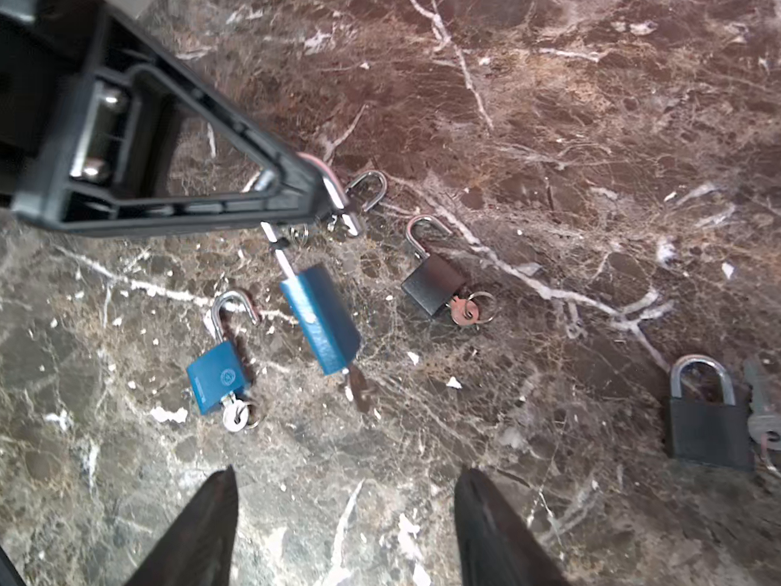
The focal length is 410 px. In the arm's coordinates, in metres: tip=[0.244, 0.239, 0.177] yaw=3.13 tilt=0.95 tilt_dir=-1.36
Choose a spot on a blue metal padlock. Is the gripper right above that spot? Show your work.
Blue metal padlock: pixel (319, 321)
Going straight down, the gripper lands at: (419, 478)
Offset right in the image ≈ -0.013 m
Offset up in the image ≈ 0.046 m
Image right, in the arm's axes = (cos(yaw), sin(yaw)) = (cos(3.13), sin(3.13)) = (-1.000, 0.012)
Image up, in the arm's axes = (-sin(yaw), cos(yaw)) = (-0.012, -1.000)
Move = offset right · image right + offset up · image up = -0.013 · (-1.000, 0.012) + 0.046 · (-0.012, -1.000) = (0.012, -0.046) m
Goal = tip + move = (0.244, 0.239) + (0.012, -0.046) = (0.256, 0.193) m
Length of the move = √(0.012² + (-0.046)²) = 0.048 m
Lined up (within 0.02 m)? 0.048 ≥ 0.02, so no
